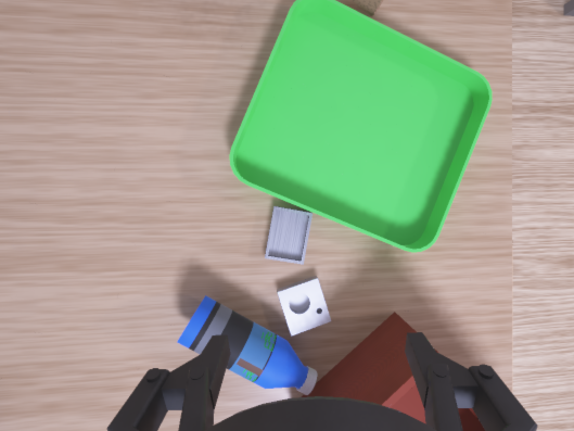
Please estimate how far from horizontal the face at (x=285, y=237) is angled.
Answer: 0 degrees
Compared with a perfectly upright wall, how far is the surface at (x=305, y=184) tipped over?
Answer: 90 degrees
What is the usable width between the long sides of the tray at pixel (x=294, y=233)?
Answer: 1.7 in
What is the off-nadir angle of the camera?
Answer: 5 degrees
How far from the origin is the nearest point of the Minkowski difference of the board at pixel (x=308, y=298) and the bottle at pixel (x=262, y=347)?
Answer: 0.3 in
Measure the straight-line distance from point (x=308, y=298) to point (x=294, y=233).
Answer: 3.5 in
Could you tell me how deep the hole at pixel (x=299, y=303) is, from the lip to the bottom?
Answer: 0.5 in
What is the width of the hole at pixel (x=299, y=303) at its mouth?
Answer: 1.1 in
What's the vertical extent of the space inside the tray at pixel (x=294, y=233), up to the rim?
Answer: 0.3 in
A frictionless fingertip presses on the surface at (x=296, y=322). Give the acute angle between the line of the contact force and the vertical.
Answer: 0 degrees
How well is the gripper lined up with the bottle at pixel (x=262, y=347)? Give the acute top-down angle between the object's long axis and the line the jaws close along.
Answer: 33 degrees
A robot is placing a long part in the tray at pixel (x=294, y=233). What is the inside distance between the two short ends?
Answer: 2.4 in
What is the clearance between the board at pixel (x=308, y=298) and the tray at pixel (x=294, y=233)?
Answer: 0.9 in
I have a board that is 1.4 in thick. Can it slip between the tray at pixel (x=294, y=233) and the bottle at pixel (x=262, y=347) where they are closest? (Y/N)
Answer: Y
